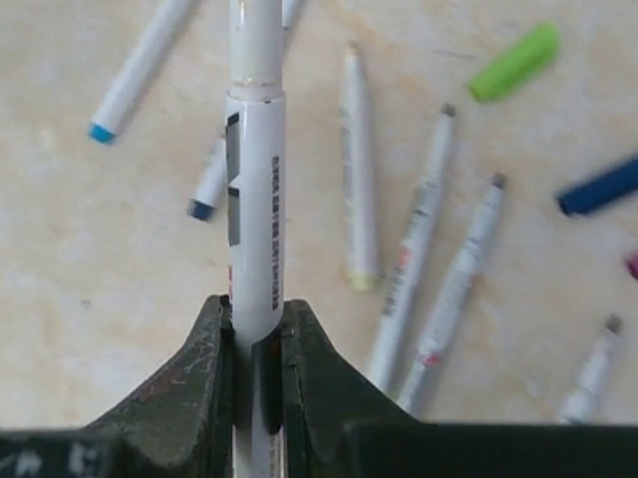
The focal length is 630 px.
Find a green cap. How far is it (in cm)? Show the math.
Location: (534, 50)
Opposite edges: (474, 97), (557, 34)
Apparent span = √((557 − 474)² + (97 − 34)²) = 104 px
Real span ≈ 4.3 cm
Depth = focal length × real span / apparent span = 630 × 4.3 / 104 = 26.0 cm
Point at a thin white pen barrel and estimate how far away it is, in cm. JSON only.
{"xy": [178, 2], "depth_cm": 30.3}
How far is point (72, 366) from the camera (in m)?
0.294
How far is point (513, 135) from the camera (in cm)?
27.2
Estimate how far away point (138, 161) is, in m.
0.303
